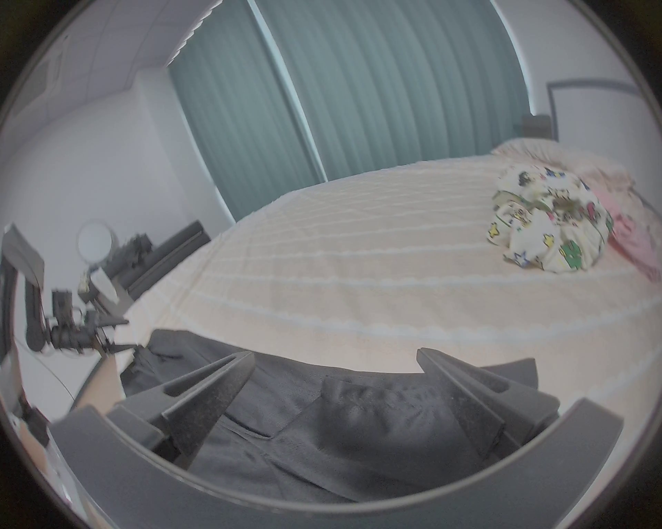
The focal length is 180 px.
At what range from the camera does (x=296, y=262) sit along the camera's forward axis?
1.183ft

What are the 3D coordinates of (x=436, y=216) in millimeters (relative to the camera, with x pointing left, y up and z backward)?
(-222, 100, -334)

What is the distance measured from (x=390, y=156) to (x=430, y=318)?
1.44 metres

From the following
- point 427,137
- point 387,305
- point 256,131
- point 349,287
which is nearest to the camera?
point 387,305

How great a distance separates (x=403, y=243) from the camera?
11.62 inches

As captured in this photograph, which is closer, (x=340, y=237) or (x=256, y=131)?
(x=340, y=237)

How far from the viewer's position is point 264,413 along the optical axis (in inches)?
4.99

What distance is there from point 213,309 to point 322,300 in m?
0.24

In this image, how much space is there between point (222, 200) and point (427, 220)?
2.58m

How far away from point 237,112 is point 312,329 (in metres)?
2.16

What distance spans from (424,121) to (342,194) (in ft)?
3.34

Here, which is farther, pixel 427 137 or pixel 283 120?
pixel 283 120

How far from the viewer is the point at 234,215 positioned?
2.21 m

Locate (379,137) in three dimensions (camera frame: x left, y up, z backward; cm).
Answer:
(-38.1, 98.2, -117.4)

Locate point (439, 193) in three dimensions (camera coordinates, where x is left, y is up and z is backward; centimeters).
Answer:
(-30.4, 19.7, -42.9)

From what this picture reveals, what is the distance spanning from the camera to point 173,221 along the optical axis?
175.7 centimetres

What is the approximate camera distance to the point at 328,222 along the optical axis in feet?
1.60

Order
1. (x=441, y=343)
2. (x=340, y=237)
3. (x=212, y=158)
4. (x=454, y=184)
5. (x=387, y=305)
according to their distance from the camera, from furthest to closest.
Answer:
(x=212, y=158)
(x=454, y=184)
(x=340, y=237)
(x=387, y=305)
(x=441, y=343)

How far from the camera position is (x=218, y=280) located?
417mm

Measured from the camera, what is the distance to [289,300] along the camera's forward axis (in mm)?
272

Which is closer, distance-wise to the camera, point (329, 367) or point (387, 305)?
point (329, 367)

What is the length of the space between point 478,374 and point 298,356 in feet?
0.56

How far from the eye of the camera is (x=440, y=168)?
26.25 inches
